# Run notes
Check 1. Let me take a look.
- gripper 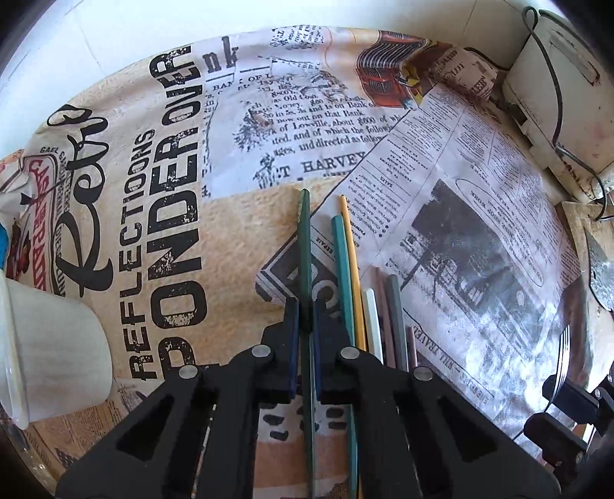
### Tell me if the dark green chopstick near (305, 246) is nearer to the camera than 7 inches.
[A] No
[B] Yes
B

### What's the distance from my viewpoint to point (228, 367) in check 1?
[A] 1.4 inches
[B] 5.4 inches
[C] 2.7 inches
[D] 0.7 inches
C

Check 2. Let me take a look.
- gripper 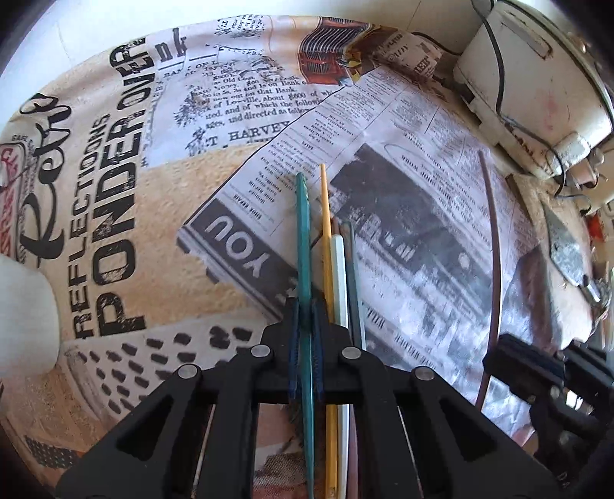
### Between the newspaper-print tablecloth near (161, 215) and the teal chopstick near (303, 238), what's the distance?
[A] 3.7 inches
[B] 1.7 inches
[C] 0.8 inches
A

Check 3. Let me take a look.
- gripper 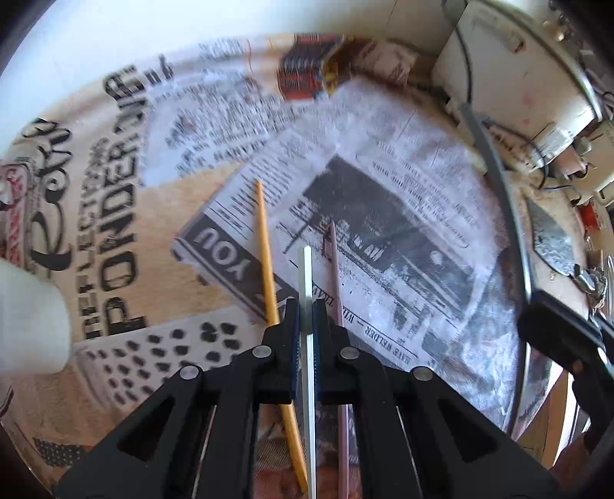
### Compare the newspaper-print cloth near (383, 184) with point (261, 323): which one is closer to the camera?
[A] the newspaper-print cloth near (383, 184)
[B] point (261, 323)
B

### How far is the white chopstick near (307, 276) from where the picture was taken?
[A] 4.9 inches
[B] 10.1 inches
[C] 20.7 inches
A

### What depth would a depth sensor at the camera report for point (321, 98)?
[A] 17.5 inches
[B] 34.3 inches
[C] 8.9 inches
C

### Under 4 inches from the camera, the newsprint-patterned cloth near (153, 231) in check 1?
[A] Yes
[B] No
B

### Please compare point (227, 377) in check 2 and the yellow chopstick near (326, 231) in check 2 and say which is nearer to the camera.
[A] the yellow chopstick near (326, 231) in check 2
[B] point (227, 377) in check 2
B

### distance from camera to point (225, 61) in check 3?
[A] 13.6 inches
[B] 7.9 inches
B

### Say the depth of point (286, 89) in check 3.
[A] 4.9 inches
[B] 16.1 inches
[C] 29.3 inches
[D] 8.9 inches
D

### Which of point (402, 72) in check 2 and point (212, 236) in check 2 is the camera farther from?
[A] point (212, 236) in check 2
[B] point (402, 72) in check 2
B

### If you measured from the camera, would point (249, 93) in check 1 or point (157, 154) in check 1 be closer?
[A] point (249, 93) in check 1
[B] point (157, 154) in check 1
B

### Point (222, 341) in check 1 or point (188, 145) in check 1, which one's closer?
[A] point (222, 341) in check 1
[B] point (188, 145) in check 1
A

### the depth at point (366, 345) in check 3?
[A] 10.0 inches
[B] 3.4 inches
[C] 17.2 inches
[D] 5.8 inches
D

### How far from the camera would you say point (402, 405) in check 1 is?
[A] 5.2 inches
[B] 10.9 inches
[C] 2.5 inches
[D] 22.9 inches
C

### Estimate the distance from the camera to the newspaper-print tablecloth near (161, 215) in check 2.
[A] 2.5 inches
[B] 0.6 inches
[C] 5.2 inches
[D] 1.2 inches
C

